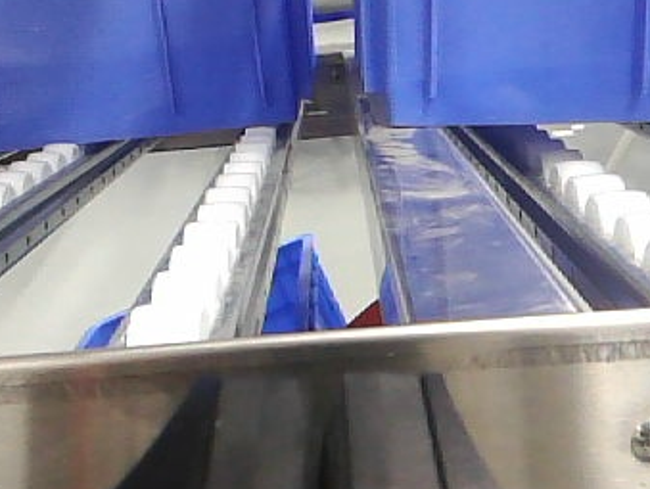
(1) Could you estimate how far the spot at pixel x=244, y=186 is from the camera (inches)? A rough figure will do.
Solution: approx. 19 in
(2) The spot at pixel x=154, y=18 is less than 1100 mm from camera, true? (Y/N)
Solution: Y
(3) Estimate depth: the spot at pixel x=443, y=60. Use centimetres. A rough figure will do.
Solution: approx. 48 cm
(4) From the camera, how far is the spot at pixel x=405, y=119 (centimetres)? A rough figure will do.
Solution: approx. 49 cm
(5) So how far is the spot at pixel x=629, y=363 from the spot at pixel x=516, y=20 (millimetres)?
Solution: approx. 307 mm
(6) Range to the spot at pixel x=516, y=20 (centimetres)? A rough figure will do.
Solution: approx. 47 cm
